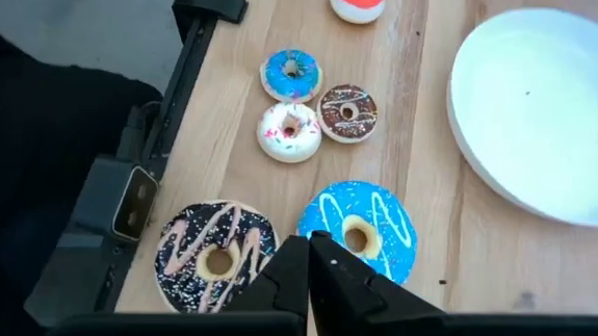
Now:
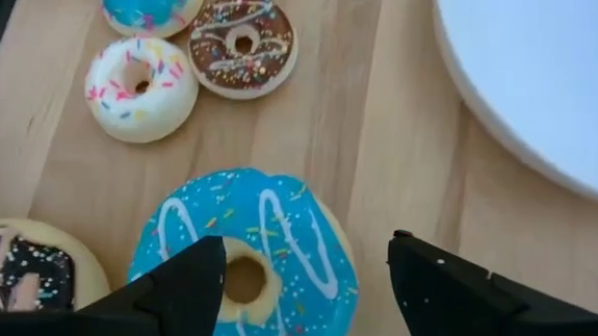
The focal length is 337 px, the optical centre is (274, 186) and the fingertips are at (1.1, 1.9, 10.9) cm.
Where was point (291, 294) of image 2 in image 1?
[390, 244]
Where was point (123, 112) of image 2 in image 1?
[288, 145]
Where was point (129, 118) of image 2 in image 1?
[291, 148]
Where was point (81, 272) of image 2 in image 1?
[274, 229]
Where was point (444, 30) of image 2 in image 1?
[455, 119]
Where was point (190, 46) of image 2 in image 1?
[321, 111]
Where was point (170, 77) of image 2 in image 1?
[314, 128]
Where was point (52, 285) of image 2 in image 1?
[267, 234]
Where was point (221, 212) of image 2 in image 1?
[353, 202]
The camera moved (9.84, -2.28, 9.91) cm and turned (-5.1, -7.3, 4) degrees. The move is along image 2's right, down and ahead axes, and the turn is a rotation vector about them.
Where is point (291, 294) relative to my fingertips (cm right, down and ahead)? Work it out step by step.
Match in image 1: (390, 244)
Lens distortion: small
Corrected for the turn = (390, 244) rotated by (5.1, 7.3, -4) degrees = (442, 206)
Parallax in x = 442 − 291 = 151 px
Pixels from centre = 442 − 274 = 168 px
Depth = (focal length × move right − pixels from centre × move ahead) / parallax = (337 × 9.84 − 168 × 9.91) / 151 = (3316.08 − 1664.88) / 151 = 1651.2 / 151 = 10.9 cm
Right of the camera = (x − centre x) × depth / focal length = (291 − 274) × 10.9 / 337 = 0.5 cm
Down from the camera = (y − centre y) × depth / focal length = (294 − 186) × 10.9 / 337 = 3.5 cm
From the fingertips = (right, down, depth) − fingertips = (0.5, 3.5, 10.9) − (1.1, 1.9, 10.9) = (-0.6, 1.6, 0.0) cm
Between the fingers? maybe
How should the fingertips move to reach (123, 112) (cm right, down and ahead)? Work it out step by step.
Match in image 1: (288, 145)
Lens distortion: small
Corrected for the turn = (288, 145) rotated by (5.1, 7.3, -4) degrees = (328, 111)
Parallax in x = 328 − 123 = 205 px
Pixels from centre = 328 − 274 = 54 px
Depth = (focal length × move right − pixels from centre × move ahead) / parallax = (337 × 9.84 − 54 × 9.91) / 205 = (3316.08 − 535.14) / 205 = 2780.94 / 205 = 13.6 cm
Right of the camera = (x − centre x) × depth / focal length = (123 − 274) × 13.6 / 337 = -6.1 cm
Down from the camera = (y − centre y) × depth / focal length = (112 − 186) × 13.6 / 337 = -3.0 cm
From the fingertips = (right, down, depth) − fingertips = (-6.1, -3.0, 13.6) − (1.1, 1.9, 10.9) = (-7.2, -4.9, 2.7) cm
Between the fingers? no
